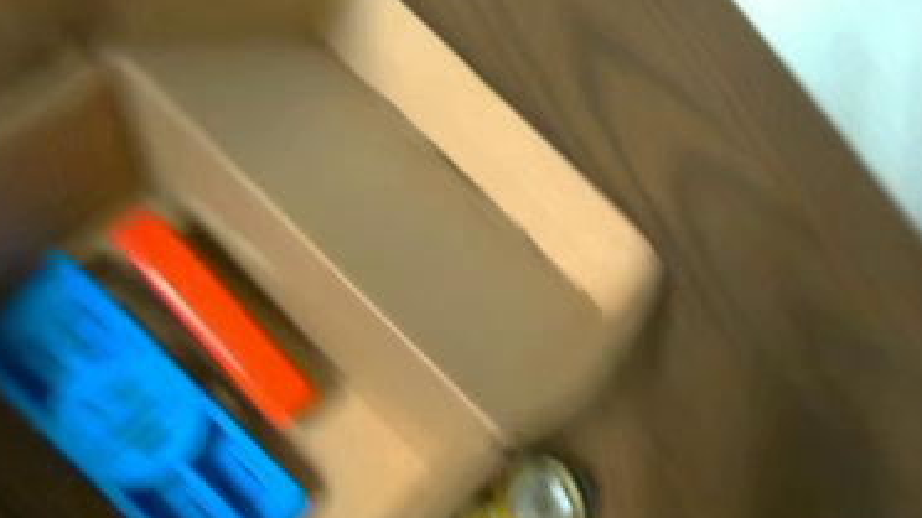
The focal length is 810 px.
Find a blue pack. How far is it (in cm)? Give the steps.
Position in the image: (63, 353)
Edge pixels: (84, 472), (184, 372)
Size in pixels = √((184 − 84)² + (472 − 372)²) = 141 px
Real size ≈ 5.1 cm
Distance = focal length × real size / size in pixels = 810 × 5.1 / 141 = 29.3 cm
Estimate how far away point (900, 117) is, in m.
0.45
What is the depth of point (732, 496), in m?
0.40
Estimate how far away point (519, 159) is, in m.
0.38
